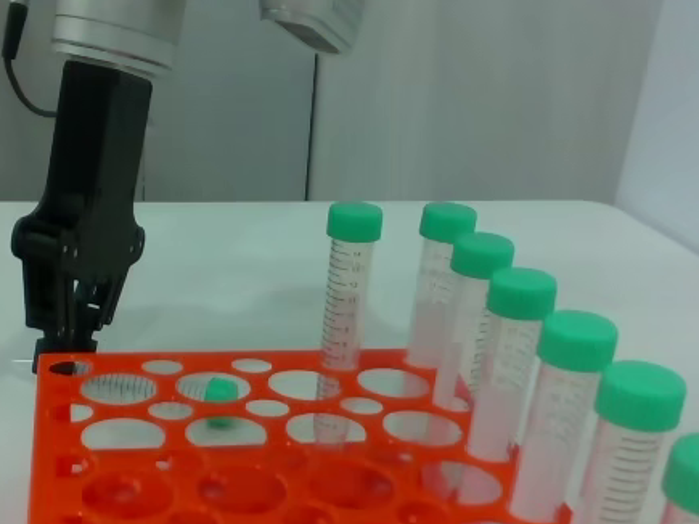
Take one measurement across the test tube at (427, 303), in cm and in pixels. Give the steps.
Actual size ≈ 6.6 cm
Edges: (412, 364), (453, 203)
Size in pixels = √((453 - 412)² + (364 - 203)²) = 166 px
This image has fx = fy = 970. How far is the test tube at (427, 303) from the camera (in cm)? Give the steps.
Depth = focal length · actual size / size in pixels = 970 · 6.6 / 166 = 38.6 cm
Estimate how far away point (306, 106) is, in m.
1.80
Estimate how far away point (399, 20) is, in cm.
145.6
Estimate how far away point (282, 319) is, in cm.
59.0
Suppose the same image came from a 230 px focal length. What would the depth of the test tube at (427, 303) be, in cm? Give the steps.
Depth = focal length · actual size / size in pixels = 230 · 6.6 / 166 = 9.1 cm
